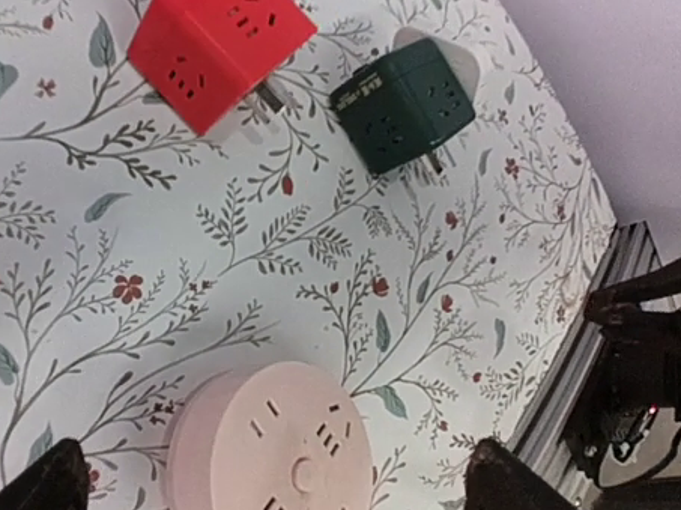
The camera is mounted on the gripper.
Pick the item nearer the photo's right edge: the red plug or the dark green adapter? The dark green adapter.
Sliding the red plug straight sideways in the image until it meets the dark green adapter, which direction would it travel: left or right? Right.
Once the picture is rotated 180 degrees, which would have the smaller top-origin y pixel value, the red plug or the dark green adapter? The dark green adapter.
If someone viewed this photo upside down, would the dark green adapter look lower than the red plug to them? No.
